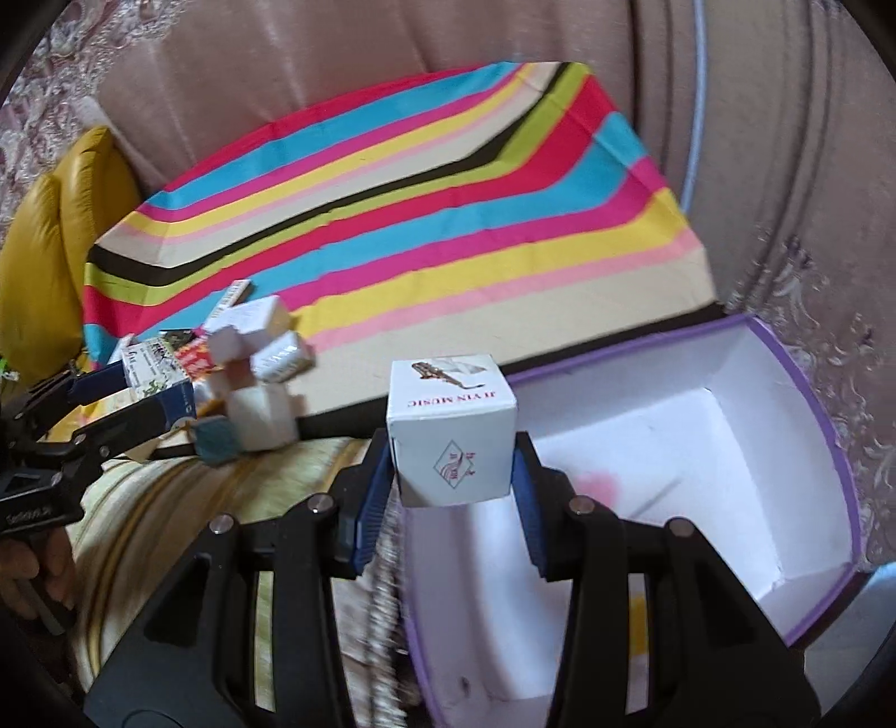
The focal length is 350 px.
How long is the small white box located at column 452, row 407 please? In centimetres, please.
5.2 centimetres
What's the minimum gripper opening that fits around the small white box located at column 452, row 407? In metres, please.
0.037 metres
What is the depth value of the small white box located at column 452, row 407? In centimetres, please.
9.6 centimetres
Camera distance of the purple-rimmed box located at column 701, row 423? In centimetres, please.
26.7 centimetres
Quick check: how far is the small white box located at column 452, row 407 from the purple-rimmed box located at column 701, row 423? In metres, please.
0.303 metres
